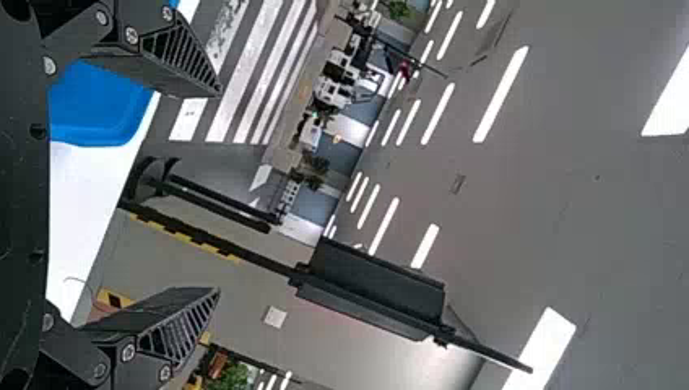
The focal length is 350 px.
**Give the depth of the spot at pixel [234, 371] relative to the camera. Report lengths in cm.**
821.2 cm

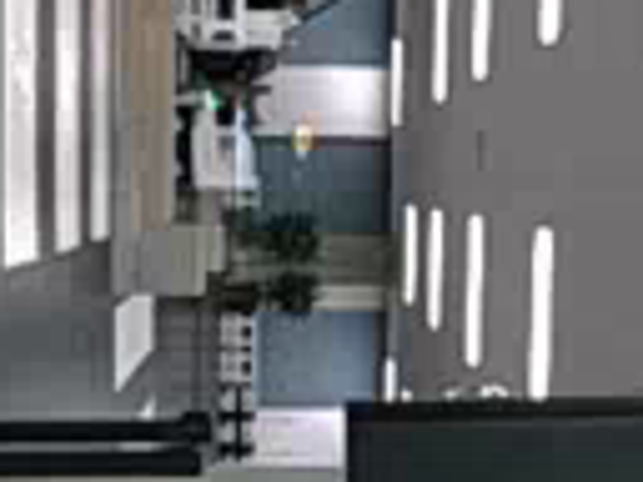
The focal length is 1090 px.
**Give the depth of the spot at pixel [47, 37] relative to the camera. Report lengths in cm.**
451.4 cm

